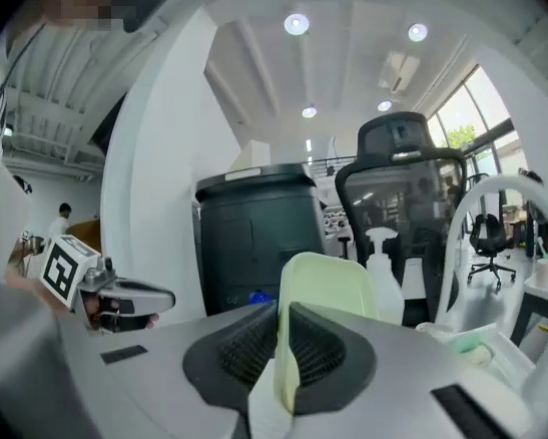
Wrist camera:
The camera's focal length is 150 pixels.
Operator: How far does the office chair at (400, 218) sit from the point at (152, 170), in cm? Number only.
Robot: 86
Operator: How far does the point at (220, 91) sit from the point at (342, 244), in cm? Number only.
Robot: 630
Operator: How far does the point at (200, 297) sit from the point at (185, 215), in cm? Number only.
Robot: 31
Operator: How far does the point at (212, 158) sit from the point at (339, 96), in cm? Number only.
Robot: 532
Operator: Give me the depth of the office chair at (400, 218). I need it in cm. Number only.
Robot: 47
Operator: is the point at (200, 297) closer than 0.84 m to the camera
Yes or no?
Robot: Yes.
